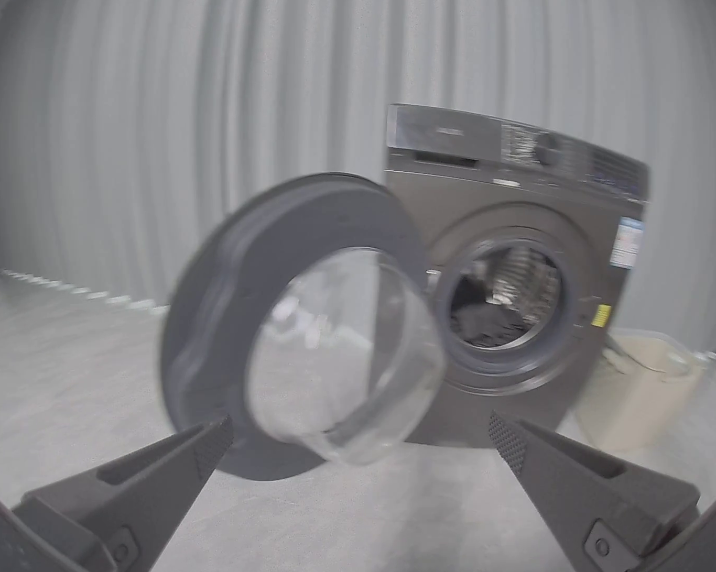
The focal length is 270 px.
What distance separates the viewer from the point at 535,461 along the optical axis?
0.218 ft

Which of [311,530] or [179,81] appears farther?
[179,81]

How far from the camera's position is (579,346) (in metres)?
0.55

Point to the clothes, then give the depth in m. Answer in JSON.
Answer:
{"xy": [486, 322], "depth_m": 0.700}

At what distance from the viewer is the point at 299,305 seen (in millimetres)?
274

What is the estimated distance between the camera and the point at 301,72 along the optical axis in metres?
0.87

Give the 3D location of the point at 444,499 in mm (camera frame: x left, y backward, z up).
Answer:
(-220, -565, -544)

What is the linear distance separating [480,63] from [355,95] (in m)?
0.49

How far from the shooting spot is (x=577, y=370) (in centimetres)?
56.7

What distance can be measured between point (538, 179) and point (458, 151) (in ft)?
0.54

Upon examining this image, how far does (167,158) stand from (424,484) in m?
1.54

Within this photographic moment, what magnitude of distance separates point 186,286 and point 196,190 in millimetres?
1040

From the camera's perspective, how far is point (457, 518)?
1.693 feet

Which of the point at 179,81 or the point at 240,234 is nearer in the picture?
the point at 240,234

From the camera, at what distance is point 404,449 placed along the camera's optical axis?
0.72 meters

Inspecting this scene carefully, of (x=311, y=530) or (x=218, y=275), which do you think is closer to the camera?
(x=218, y=275)

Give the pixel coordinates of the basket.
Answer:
[639,384]

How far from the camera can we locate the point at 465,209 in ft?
1.59

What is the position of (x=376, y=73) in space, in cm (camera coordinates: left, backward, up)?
(-6.8, -82.7, 77.2)

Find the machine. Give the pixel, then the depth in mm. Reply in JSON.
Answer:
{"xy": [523, 185], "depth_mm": 446}

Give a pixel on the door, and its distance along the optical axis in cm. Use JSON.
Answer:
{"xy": [208, 319], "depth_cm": 22.3}
